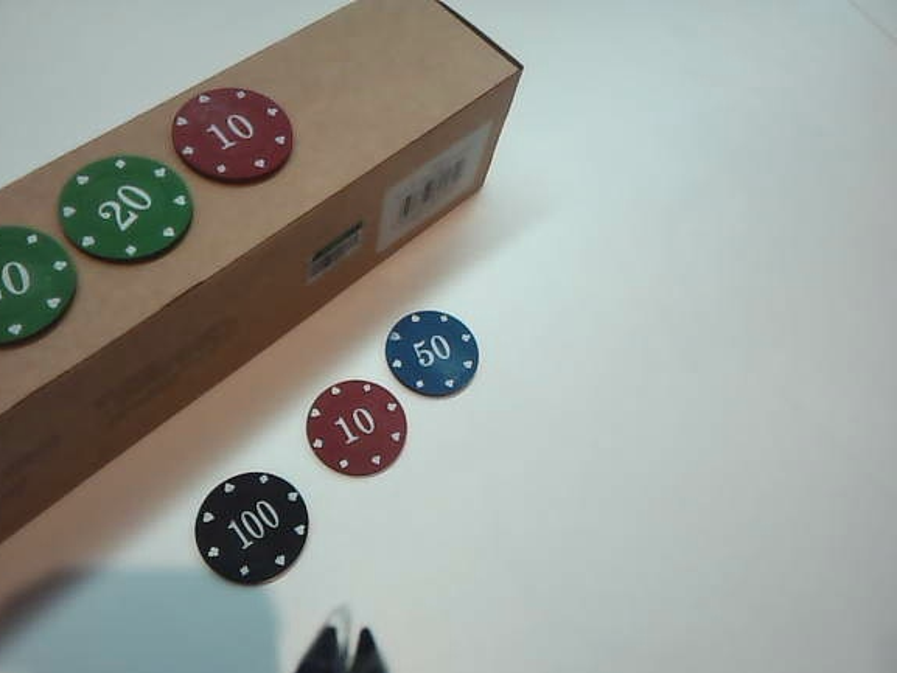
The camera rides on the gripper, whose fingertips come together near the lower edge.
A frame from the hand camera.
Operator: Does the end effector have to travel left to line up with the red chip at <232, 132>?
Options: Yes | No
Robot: Yes
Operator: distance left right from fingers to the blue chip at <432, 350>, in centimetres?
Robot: Right by 1.6 cm
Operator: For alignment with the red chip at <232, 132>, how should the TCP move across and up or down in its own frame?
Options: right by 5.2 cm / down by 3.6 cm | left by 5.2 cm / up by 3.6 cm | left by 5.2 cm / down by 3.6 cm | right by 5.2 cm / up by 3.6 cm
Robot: left by 5.2 cm / up by 3.6 cm
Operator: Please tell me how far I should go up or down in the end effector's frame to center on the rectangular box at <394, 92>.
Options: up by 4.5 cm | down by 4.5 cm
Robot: up by 4.5 cm
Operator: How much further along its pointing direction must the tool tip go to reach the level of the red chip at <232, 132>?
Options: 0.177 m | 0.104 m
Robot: 0.177 m
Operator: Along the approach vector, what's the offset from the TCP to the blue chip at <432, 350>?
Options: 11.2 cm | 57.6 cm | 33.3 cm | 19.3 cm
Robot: 19.3 cm
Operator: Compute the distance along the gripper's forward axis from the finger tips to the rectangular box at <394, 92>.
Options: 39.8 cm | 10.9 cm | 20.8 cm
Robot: 20.8 cm
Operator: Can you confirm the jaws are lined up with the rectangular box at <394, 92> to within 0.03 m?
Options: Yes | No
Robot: No
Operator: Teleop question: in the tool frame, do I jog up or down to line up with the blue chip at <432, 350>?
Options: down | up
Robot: down
